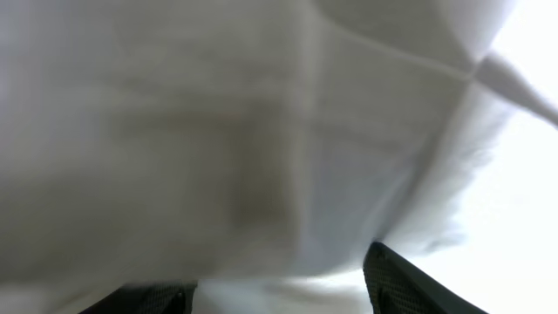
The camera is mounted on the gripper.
[request] Relative to my gripper, is the white cloth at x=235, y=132 on the left or the right?
[reply] Left
[request] Can you tell how far the white cloth is from the camera?
[reply] 8 centimetres
[request] Looking through the wrist camera, do I go up or down to face the white cloth head-on?
[reply] Up
